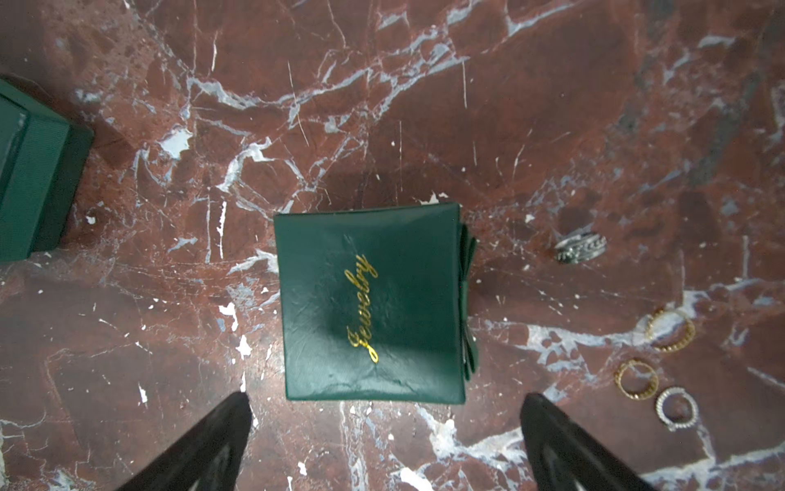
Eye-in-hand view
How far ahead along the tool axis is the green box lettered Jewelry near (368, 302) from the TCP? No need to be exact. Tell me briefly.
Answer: 3 cm ahead.
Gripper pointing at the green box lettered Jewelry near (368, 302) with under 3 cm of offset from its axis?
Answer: Yes.
